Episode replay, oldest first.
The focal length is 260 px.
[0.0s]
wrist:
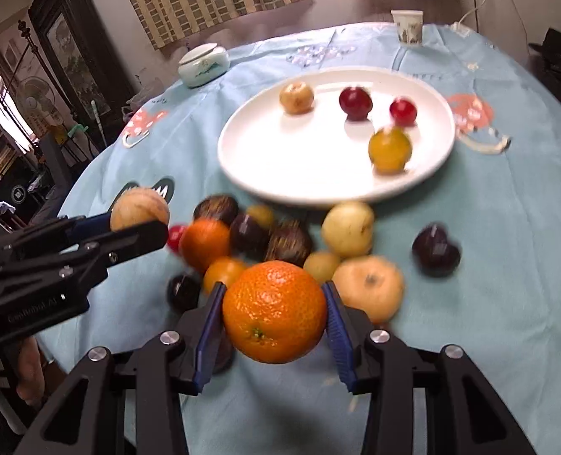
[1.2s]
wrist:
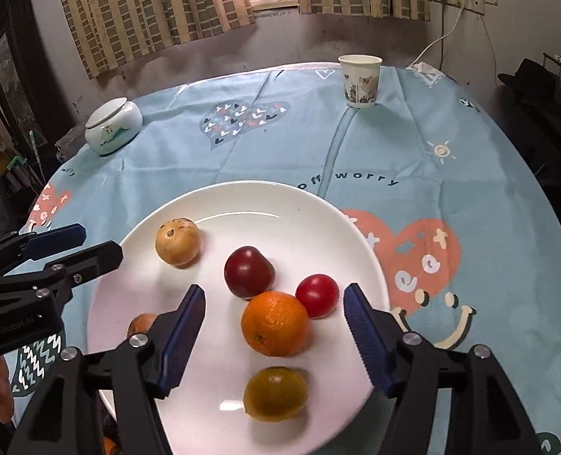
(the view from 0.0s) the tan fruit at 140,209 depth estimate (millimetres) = 133
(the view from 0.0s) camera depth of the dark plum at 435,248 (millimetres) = 145
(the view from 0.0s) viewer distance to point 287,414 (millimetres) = 128
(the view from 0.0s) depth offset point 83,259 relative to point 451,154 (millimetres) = -118
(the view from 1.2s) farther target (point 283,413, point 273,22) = point 273,22
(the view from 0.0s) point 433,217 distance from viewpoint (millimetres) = 181
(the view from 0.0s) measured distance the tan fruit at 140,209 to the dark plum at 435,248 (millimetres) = 184
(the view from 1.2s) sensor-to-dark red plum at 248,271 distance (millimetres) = 186
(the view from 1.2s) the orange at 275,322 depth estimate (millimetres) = 151
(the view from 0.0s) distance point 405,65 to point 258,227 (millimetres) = 400
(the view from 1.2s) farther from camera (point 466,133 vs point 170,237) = point 466,133
